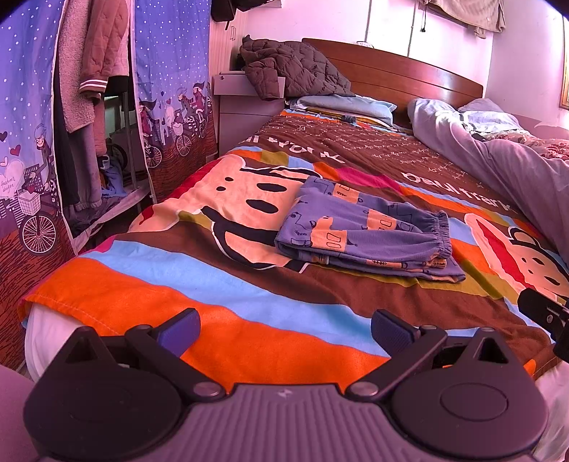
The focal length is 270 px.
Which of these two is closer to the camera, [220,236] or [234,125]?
[220,236]

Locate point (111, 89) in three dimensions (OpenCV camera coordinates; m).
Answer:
(-0.530, -0.448, 0.622)

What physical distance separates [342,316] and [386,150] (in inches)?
33.38

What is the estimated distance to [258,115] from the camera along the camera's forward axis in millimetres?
1504

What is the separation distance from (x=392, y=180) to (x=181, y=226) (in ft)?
1.604

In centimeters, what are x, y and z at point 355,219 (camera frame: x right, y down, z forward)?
(9.3, -1.5, 34.6)

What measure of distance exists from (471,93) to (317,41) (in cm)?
128.4

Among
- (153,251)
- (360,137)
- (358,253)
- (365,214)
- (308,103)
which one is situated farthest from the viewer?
(308,103)

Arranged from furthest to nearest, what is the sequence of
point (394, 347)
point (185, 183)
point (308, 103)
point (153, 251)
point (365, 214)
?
point (308, 103) > point (185, 183) > point (365, 214) > point (153, 251) > point (394, 347)

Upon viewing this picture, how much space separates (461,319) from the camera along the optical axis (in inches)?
8.77

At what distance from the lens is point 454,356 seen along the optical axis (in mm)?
78

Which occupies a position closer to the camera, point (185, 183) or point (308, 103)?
point (185, 183)

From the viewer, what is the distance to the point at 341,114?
1461 mm

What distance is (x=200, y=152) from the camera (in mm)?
1187

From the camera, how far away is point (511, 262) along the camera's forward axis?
14.67 inches

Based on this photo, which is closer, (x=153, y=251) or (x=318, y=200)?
(x=153, y=251)

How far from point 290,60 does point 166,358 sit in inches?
64.57

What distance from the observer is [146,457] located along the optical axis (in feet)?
0.106

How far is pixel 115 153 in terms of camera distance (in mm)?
1041

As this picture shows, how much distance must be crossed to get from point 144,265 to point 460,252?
41.4cm

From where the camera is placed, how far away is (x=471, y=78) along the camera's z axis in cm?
154.8

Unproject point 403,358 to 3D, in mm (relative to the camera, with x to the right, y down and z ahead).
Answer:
(37, 39, 71)

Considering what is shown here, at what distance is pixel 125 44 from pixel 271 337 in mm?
886
